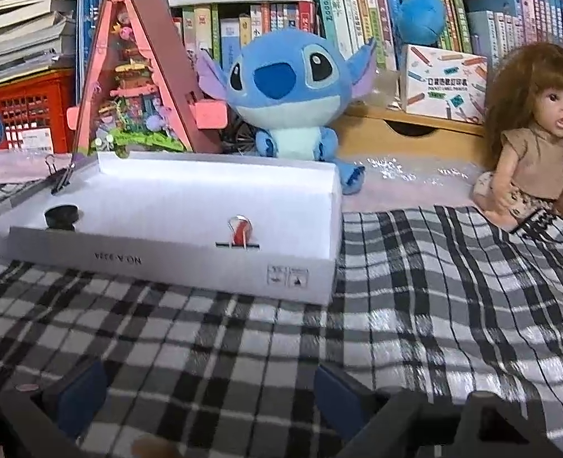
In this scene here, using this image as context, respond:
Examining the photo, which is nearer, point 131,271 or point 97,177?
point 131,271

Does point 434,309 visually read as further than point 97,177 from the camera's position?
No

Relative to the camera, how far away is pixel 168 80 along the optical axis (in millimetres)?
451

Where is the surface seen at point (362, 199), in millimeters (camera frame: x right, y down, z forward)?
(91, -33, 458)

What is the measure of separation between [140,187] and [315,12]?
1.078 ft

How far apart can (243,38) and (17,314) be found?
0.490m

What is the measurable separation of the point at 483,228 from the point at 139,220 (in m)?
0.339

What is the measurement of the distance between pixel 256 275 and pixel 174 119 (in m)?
0.277

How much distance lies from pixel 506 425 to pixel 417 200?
0.414 metres

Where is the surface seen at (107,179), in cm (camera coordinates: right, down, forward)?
(-20.3, -6.2, 46.2)

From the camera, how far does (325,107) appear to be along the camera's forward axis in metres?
0.452

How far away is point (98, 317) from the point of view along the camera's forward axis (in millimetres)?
244

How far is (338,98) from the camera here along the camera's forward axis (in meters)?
0.452

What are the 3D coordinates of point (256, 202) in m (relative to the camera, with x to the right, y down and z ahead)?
(-0.025, -0.026, 0.421)

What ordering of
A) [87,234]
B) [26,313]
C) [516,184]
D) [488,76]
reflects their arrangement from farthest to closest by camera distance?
[488,76], [516,184], [87,234], [26,313]

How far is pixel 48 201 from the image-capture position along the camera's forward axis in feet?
1.292

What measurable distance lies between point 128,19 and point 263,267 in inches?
13.59

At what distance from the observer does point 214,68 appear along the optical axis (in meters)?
0.513

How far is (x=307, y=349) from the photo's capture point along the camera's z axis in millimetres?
234

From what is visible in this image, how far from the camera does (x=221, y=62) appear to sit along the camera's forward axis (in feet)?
1.952

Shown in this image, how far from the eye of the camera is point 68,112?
0.514 metres

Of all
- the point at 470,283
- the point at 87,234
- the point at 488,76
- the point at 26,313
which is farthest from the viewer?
the point at 488,76

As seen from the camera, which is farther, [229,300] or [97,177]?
[97,177]
